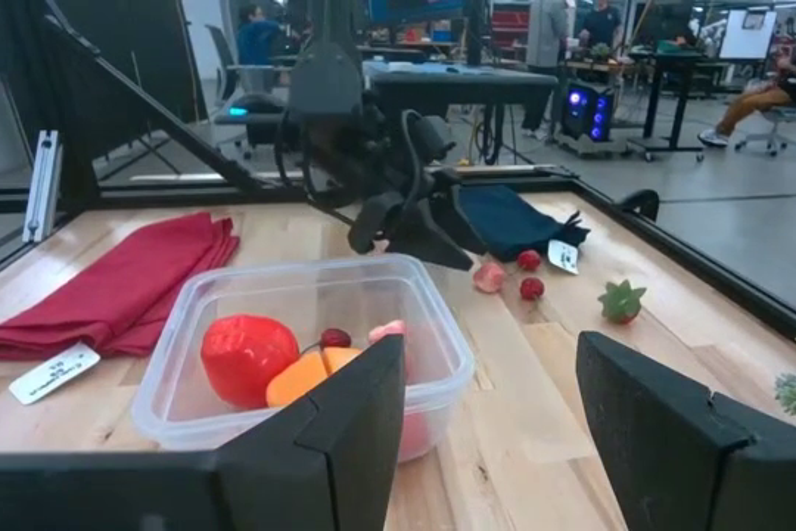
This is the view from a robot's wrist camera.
width (the red tomato at pixel (249, 344)): 5.0 cm
depth of the red tomato at pixel (249, 344): 29.7 cm
Euclidean the strawberry at pixel (531, 286)–the red tomato at pixel (249, 344): 26.4 cm
